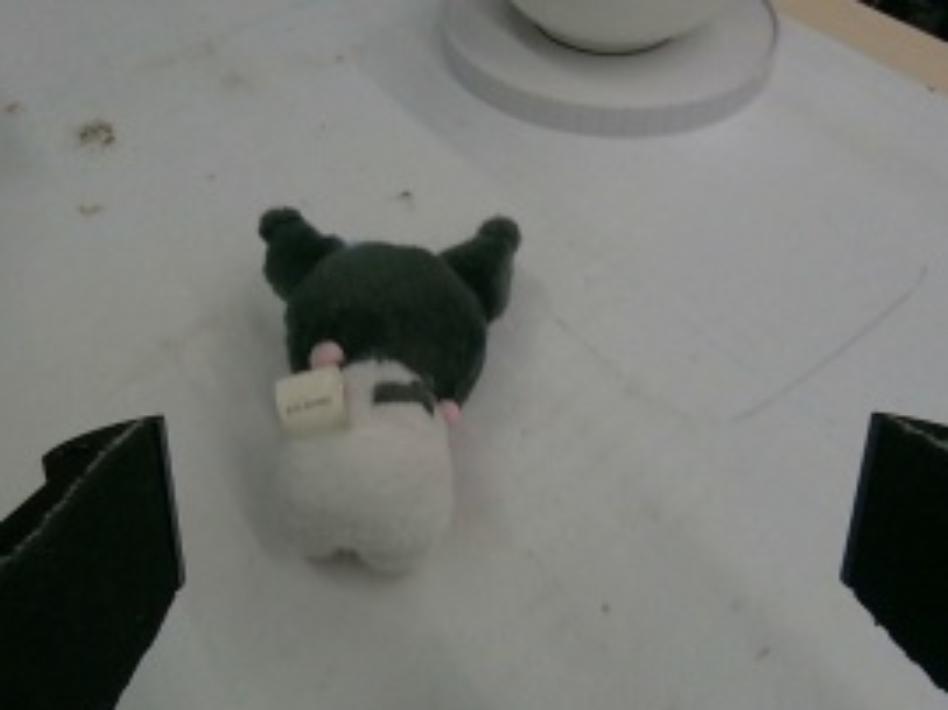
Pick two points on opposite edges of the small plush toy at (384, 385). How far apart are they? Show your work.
Actual span ≈ 9.6 cm
Endpoints: (378, 568), (389, 246)
Span in pixels = √((389 - 378)² + (568 - 246)²) = 322 px
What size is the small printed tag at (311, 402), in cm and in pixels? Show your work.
Actual span ≈ 1.7 cm
Endpoints: (277, 409), (343, 396)
Span in pixels = √((343 - 277)² + (409 - 396)²) = 67 px
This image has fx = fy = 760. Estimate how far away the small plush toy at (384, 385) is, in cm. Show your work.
Distance from the camera = focal length × actual span / span in pixels = 760 × 9.6 / 322 = 22.7 cm
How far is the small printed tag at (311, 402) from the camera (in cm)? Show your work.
Distance from the camera = focal length × actual span / span in pixels = 760 × 1.7 / 67 = 19.3 cm
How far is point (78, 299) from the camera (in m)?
0.30
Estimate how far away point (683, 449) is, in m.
0.25
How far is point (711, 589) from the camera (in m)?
0.22
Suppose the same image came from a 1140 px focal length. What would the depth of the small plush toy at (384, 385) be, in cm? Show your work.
Distance from the camera = focal length × actual span / span in pixels = 1140 × 9.6 / 322 = 34.0 cm
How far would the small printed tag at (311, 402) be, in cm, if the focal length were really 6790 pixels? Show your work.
Distance from the camera = focal length × actual span / span in pixels = 6790 × 1.7 / 67 = 172.3 cm
